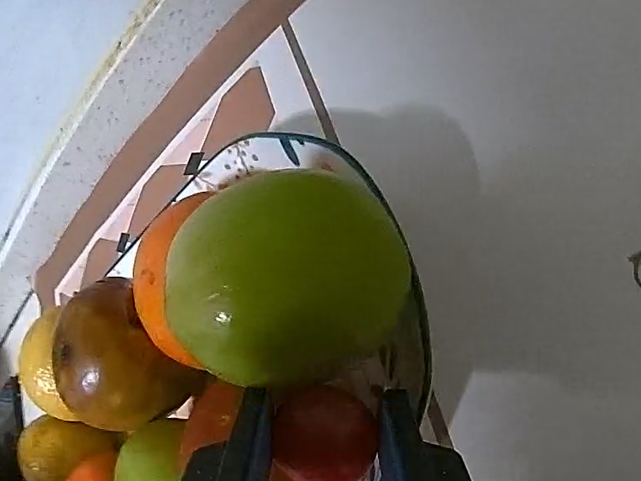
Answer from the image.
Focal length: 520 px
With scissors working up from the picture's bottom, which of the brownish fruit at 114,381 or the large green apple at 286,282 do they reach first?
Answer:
the brownish fruit
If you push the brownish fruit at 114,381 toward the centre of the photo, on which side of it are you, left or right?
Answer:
left
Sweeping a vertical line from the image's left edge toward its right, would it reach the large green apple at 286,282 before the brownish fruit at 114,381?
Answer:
no
